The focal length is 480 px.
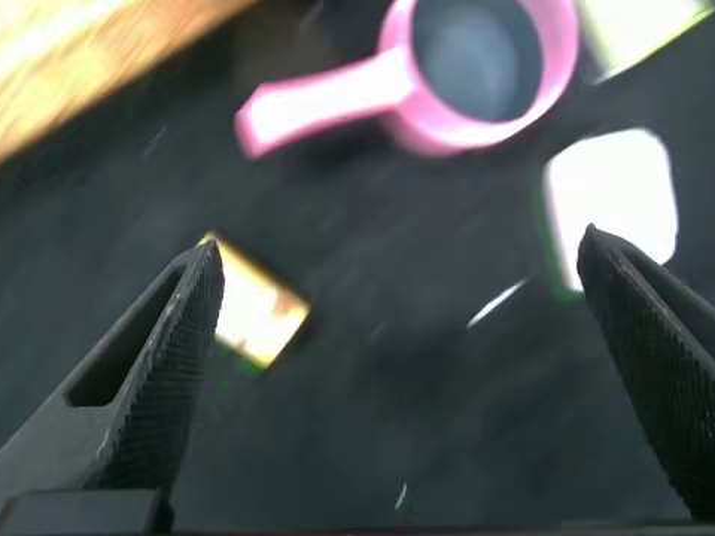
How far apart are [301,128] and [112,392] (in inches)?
6.09

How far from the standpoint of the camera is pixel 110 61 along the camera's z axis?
22.8 centimetres

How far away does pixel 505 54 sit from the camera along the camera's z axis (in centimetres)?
27.3

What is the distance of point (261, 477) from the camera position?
26.7cm

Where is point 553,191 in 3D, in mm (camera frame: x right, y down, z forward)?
(119, -46, 290)

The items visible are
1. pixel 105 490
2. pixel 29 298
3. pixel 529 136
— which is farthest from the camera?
pixel 529 136

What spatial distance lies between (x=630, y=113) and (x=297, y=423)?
0.274 meters

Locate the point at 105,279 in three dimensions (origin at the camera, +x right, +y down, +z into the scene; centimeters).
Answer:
(-13.6, 0.6, 25.9)

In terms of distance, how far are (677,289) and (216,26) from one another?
253 mm

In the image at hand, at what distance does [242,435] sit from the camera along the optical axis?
0.266 meters

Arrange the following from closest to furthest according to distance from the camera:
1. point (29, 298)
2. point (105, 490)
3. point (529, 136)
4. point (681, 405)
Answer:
point (105, 490)
point (681, 405)
point (29, 298)
point (529, 136)

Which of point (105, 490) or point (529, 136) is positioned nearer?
point (105, 490)

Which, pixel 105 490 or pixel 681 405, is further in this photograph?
pixel 681 405

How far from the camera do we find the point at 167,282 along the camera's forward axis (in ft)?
0.321

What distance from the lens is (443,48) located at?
0.271 m

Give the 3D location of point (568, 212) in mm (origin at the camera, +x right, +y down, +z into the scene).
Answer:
(127, -34, 288)

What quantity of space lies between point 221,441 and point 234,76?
0.199 meters

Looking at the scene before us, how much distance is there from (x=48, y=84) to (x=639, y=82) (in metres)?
0.325

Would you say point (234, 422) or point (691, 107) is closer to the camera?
point (234, 422)

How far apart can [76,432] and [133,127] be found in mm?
225

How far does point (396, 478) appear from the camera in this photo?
0.280m

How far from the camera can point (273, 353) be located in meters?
0.230

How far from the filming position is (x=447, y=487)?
0.942ft
